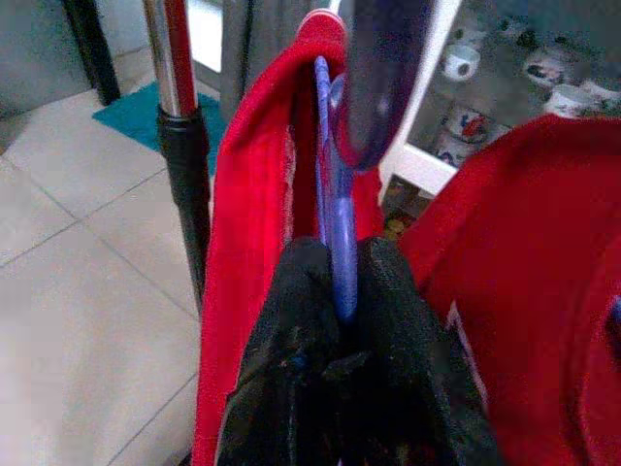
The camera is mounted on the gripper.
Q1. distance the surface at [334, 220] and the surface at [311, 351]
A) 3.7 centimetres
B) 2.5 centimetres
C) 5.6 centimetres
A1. B

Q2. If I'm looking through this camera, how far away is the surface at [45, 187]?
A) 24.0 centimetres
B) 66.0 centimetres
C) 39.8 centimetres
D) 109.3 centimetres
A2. D

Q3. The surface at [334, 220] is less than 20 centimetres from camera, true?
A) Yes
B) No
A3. A

